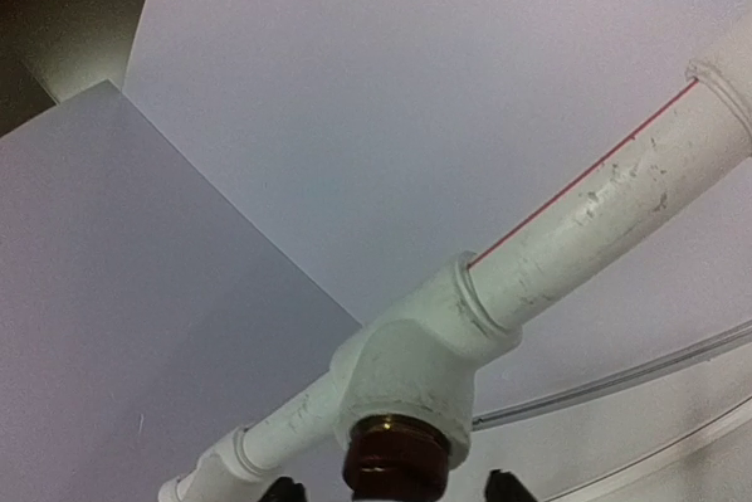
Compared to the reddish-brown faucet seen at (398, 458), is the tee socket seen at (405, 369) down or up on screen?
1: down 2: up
2: up
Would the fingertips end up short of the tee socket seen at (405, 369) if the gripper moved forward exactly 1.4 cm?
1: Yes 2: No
1: Yes
